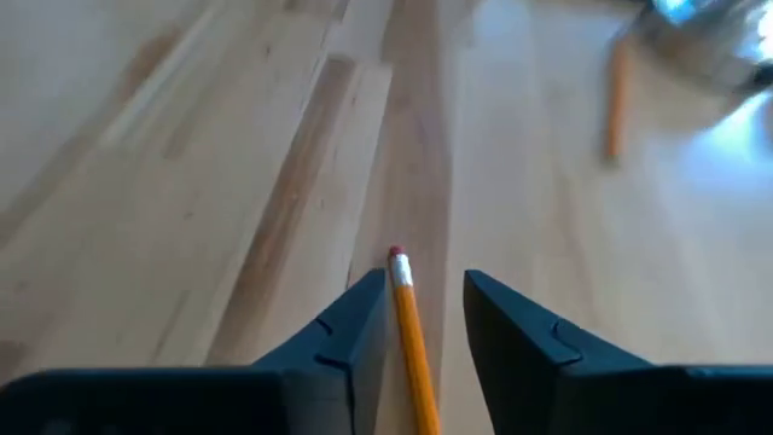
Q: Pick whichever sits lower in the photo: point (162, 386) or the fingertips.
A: point (162, 386)
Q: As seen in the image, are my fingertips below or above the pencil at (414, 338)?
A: above
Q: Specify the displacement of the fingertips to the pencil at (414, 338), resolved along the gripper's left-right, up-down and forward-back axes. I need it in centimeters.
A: 0.2 centimetres left, 4.3 centimetres down, 3.2 centimetres forward
